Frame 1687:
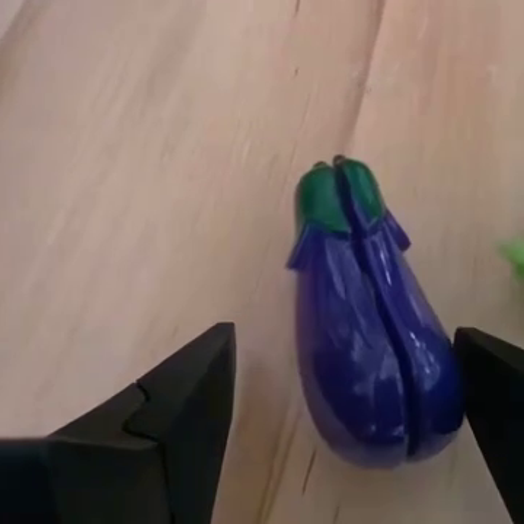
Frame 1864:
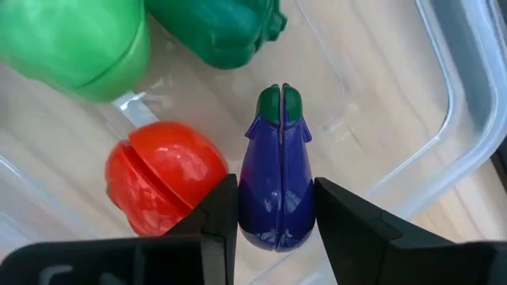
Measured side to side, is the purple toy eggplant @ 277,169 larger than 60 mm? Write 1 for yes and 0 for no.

0

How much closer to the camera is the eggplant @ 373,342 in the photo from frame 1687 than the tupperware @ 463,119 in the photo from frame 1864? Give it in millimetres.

87 mm

